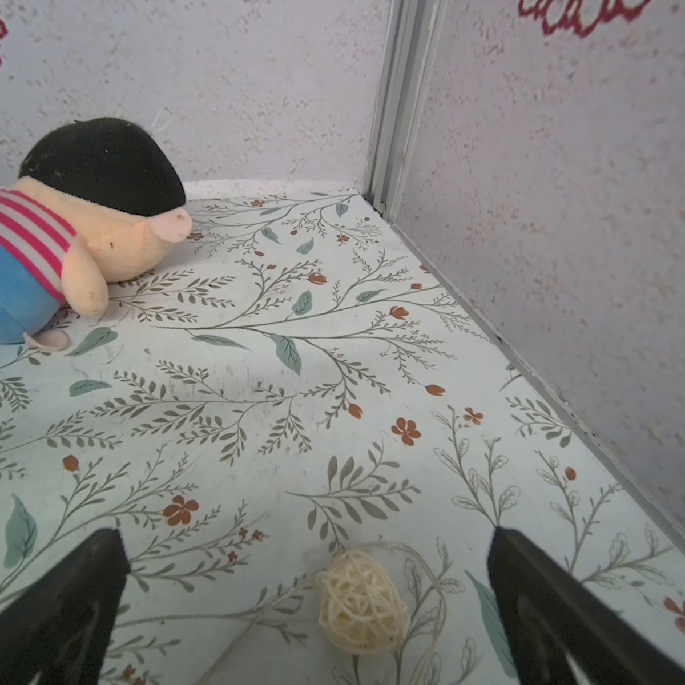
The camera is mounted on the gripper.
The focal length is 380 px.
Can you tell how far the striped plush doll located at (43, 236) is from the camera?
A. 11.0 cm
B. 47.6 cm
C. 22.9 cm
C.

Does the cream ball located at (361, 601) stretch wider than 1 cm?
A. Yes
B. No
A.

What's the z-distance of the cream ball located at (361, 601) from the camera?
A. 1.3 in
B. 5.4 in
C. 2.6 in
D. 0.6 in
B.

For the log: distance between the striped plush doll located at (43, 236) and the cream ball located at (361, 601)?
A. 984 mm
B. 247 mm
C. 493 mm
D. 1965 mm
B.

